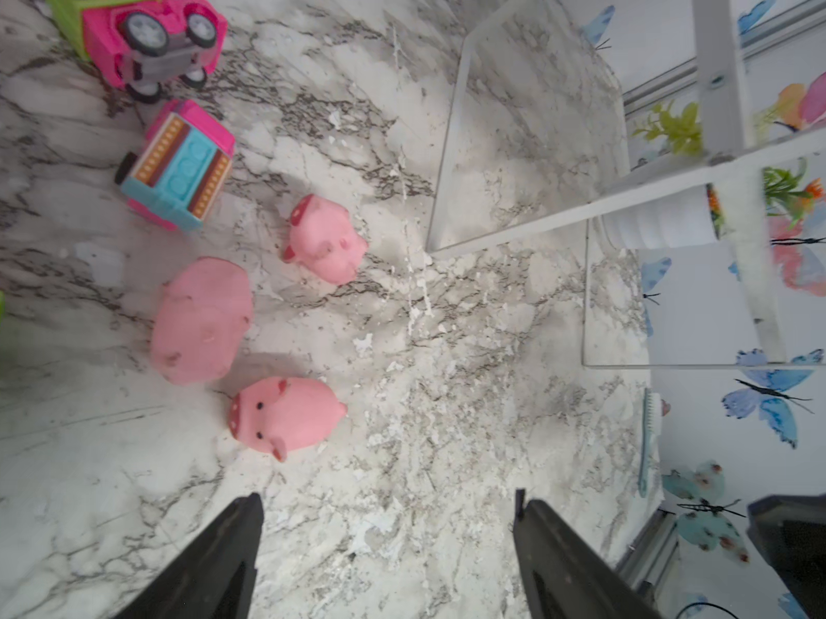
- Would telling the robot to swing its gripper leftward in the camera frame send it away from it or toward it, with respect to the marble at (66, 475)?
= toward it
- Is the marble inside a full-height crop that spans from the image's left edge to the gripper?
= yes
